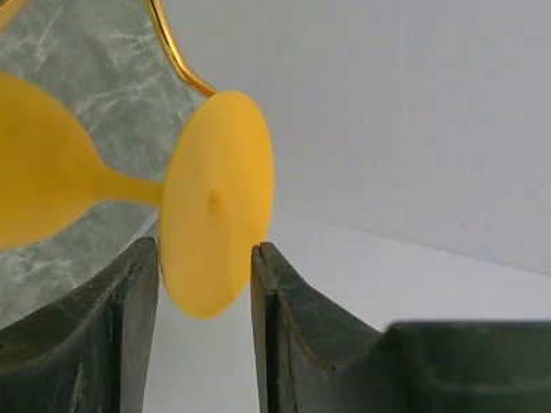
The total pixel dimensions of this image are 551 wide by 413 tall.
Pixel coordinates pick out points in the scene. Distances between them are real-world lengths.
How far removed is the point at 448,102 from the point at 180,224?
32.6 cm

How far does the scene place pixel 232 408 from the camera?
438mm

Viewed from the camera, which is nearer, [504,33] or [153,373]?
[504,33]

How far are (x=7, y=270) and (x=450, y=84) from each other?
0.370m

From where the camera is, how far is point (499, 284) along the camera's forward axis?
0.478 m

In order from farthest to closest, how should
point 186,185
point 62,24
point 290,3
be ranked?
point 290,3, point 62,24, point 186,185

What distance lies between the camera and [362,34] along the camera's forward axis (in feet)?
1.386

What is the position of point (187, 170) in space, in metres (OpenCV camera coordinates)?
(-0.025, -0.010, 0.153)

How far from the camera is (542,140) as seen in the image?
40.8cm

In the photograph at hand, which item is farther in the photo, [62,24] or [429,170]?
[429,170]

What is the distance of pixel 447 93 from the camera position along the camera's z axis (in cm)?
42.0

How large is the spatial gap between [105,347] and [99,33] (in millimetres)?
412

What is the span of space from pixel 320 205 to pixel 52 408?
0.505 meters

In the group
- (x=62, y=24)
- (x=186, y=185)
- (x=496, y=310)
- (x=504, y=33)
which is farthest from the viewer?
(x=496, y=310)

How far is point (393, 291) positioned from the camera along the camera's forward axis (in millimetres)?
493

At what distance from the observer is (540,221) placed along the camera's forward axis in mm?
449

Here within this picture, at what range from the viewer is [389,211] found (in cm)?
52.0

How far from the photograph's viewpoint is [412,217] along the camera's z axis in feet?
1.671

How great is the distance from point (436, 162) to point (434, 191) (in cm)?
3.0

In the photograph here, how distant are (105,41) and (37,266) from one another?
0.200 m

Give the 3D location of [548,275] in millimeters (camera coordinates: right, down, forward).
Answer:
(228, 57, 475)

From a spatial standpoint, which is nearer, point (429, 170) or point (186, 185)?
point (186, 185)

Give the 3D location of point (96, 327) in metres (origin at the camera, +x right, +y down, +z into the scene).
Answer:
(-0.028, 0.019, 0.082)
